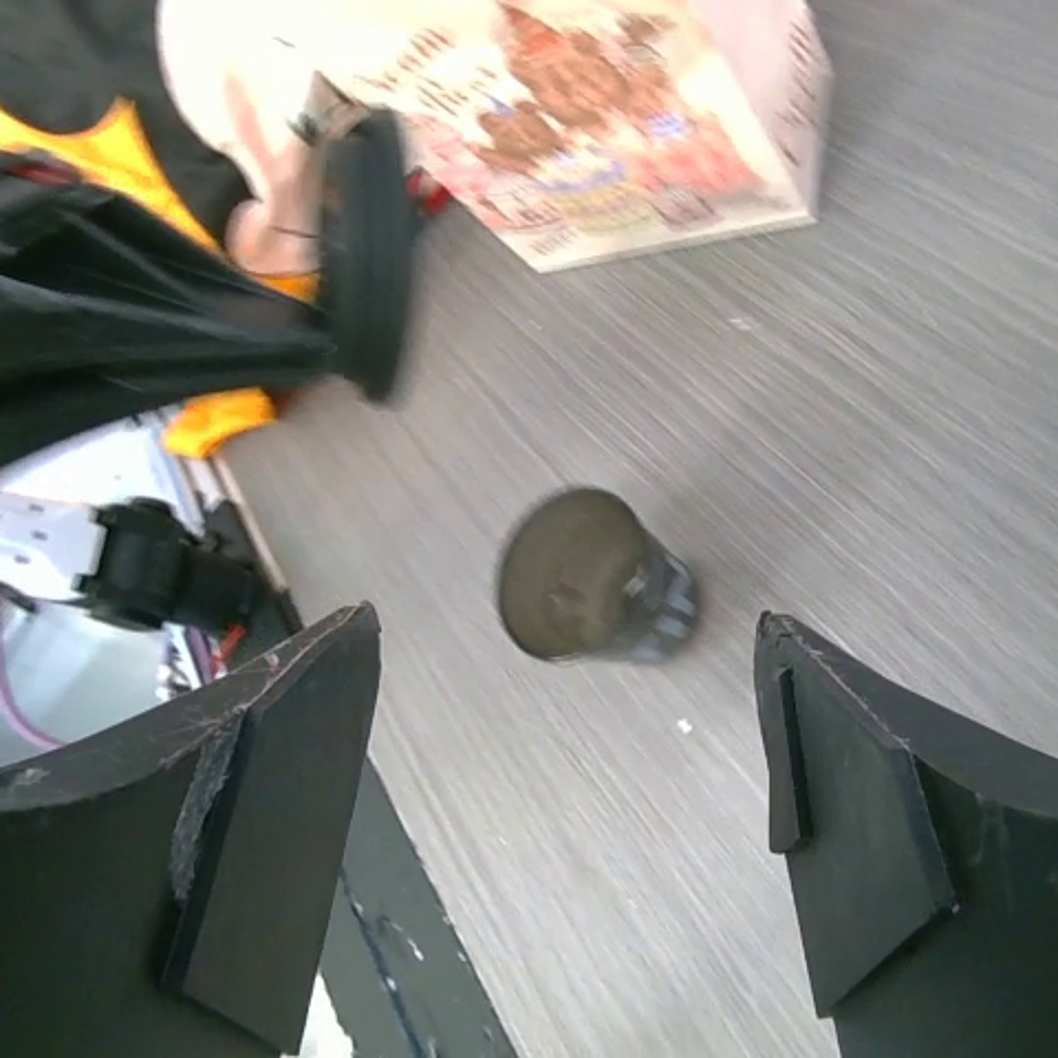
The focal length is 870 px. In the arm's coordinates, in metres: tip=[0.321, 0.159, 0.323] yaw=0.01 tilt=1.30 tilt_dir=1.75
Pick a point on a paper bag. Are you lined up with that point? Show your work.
Paper bag: pixel (605, 131)
Spot straight below the gripper: (920, 780)
Error right in the picture ≈ -0.099 m
Error up in the picture ≈ 0.342 m
Picture right, in the arm's axes = (cos(yaw), sin(yaw)) = (cos(0.01), sin(0.01)) = (1.000, 0.010)
Picture up, in the arm's axes = (-sin(yaw), cos(yaw)) = (-0.010, 1.000)
Move = error right × picture right + error up × picture up = -0.099 × (1.000, 0.010) + 0.342 × (-0.010, 1.000) = (-0.102, 0.341) m
Target = tip + move = (0.321, 0.159) + (-0.102, 0.341) = (0.219, 0.500) m
Length of the move = √((-0.102)² + 0.341²) = 0.356 m
Lined up (within 0.02 m)? 0.356 ≥ 0.02, so no
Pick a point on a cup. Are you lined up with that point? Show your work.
Cup: pixel (589, 585)
Spot straight below the gripper: (920, 780)
Error right in the picture ≈ -0.162 m
Error up in the picture ≈ 0.114 m
Picture right, in the arm's axes = (cos(yaw), sin(yaw)) = (cos(0.01), sin(0.01)) = (1.000, 0.010)
Picture up, in the arm's axes = (-sin(yaw), cos(yaw)) = (-0.010, 1.000)
Move = error right × picture right + error up × picture up = -0.162 × (1.000, 0.010) + 0.114 × (-0.010, 1.000) = (-0.163, 0.112) m
Target = tip + move = (0.321, 0.159) + (-0.163, 0.112) = (0.158, 0.271) m
Length of the move = √((-0.163)² + 0.112²) = 0.198 m
Lined up (within 0.02 m)? 0.198 ≥ 0.02, so no
